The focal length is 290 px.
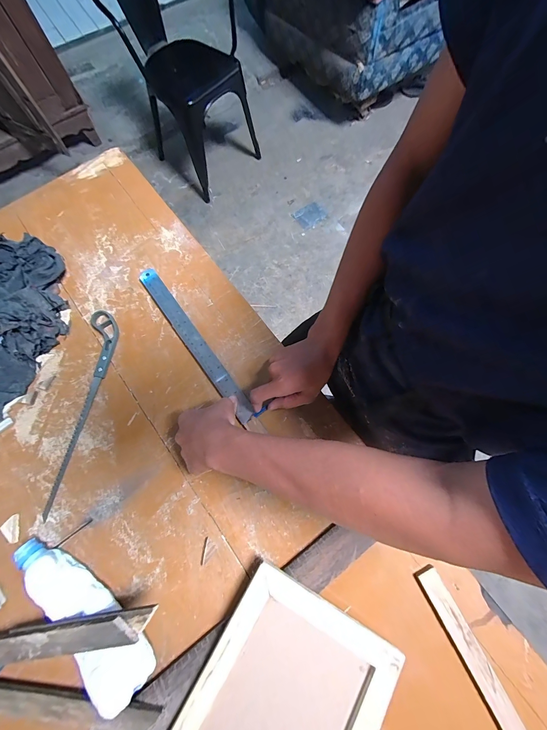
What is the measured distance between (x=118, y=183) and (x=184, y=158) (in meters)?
1.289

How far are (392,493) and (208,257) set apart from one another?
1.623 ft

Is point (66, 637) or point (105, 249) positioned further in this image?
point (105, 249)

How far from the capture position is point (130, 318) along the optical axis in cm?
50.8

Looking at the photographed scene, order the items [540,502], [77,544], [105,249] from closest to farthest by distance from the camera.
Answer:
[540,502]
[77,544]
[105,249]

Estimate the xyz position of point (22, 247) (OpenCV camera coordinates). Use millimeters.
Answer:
(-437, -205, 503)

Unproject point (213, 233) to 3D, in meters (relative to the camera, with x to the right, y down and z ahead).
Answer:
(-0.311, -0.677, 1.484)

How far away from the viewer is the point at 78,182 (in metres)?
0.581

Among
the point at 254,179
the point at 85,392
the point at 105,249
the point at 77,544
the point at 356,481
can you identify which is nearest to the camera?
the point at 356,481

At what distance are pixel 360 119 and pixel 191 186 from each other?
42.09 inches

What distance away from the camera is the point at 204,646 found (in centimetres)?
36.9

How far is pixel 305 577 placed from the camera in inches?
15.38

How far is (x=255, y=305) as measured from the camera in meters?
1.389

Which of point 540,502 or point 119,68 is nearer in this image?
point 540,502

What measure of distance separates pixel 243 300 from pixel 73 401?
32.5cm

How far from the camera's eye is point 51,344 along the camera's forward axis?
48.6 centimetres

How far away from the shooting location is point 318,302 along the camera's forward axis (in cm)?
139.0

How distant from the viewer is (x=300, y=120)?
5.548 ft

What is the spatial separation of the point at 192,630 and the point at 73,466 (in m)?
0.285

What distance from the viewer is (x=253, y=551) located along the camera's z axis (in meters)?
0.412

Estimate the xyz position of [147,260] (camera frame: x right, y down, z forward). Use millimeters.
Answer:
(-236, -195, 538)

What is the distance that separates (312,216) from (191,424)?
1.464 metres
